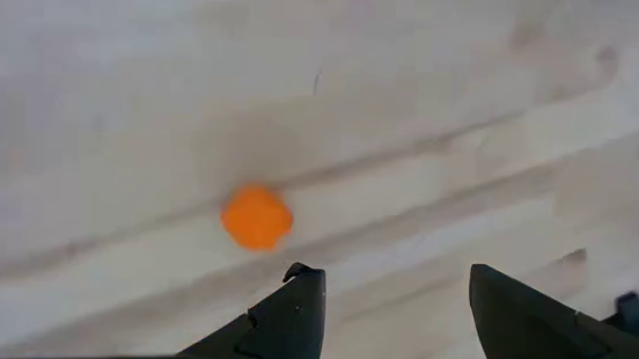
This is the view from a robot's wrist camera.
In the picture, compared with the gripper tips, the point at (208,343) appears lower.
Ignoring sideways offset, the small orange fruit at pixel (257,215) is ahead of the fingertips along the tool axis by 11.4 centimeters.
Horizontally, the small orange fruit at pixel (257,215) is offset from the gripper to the left.
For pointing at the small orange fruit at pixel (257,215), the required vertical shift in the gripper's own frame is down.
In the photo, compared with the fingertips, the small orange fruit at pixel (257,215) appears higher.
